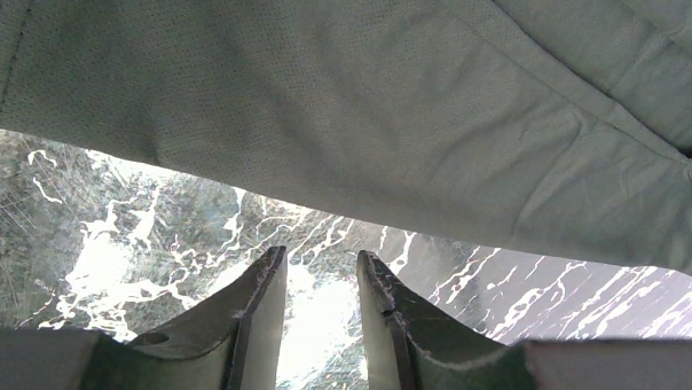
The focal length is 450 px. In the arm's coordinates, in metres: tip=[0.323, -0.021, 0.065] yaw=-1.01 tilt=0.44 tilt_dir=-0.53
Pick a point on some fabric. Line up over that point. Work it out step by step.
Fabric: at (474, 80)
Where the gripper would land: (274, 172)
Offset right in the image ≈ 0.094 m
Offset up in the image ≈ 0.026 m
Image right, in the arm's axes = (cos(yaw), sin(yaw)) = (cos(-1.01), sin(-1.01)) = (0.532, -0.847)
Image up, in the arm's axes = (-sin(yaw), cos(yaw)) = (0.847, 0.532)
Move = offset right · image right + offset up · image up = 0.094 · (0.532, -0.847) + 0.026 · (0.847, 0.532) = (0.072, -0.066) m
Target = tip + move = (0.323, -0.021) + (0.072, -0.066) = (0.395, -0.087) m
Length of the move = √(0.072² + (-0.066)²) = 0.098 m
Lined up already (within 0.02 m)? 0.098 ≥ 0.02, so no
